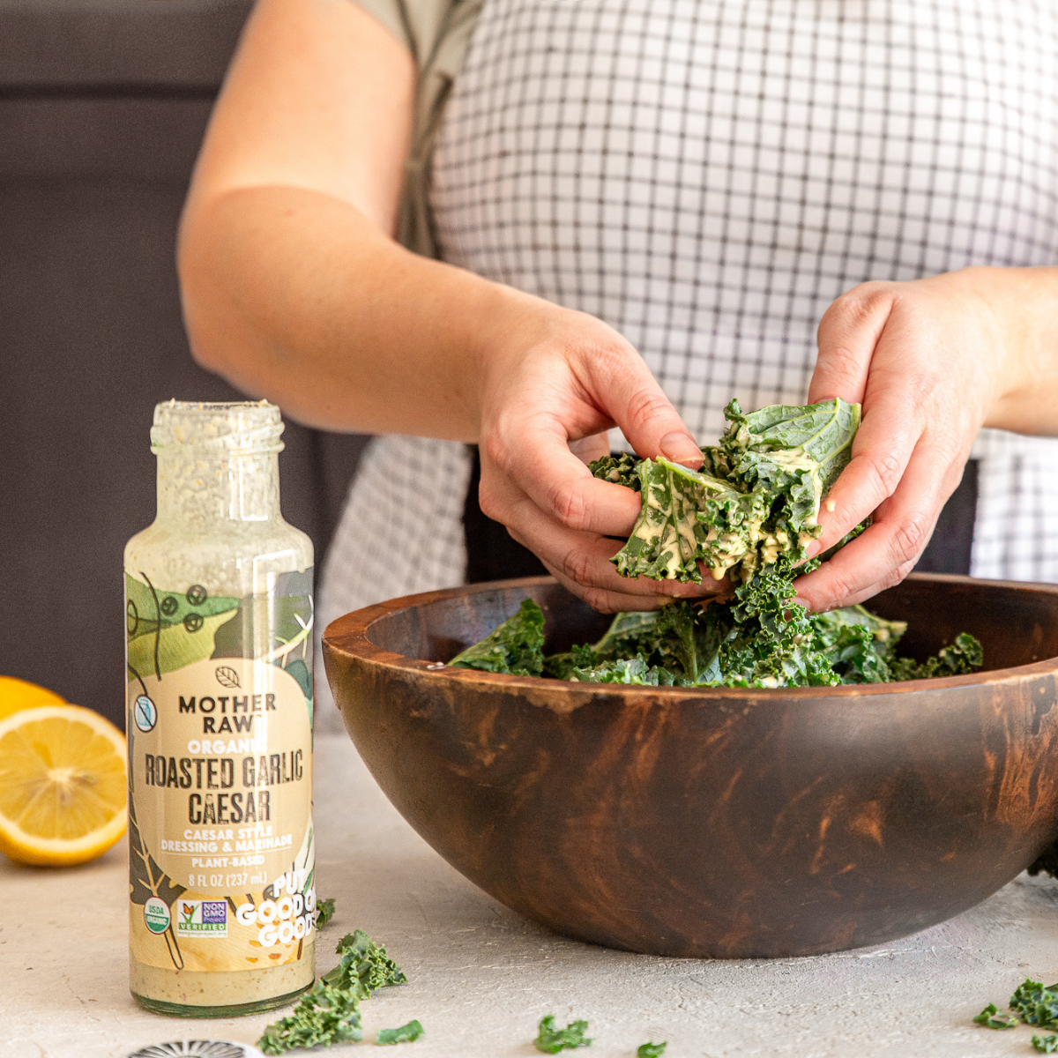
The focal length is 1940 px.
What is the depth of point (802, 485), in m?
0.597
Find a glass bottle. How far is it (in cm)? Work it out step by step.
Location: (218, 721)
Edges: (218, 404), (222, 1014)
Apparent size = √((222 - 218)² + (1014 - 404)²) = 610 px
True size ≈ 17.3 cm
Distance from the camera = focal length × true size / apparent size = 1940 × 17.3 / 610 = 55.0 cm
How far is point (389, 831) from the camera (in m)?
0.744
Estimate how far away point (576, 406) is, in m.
0.652
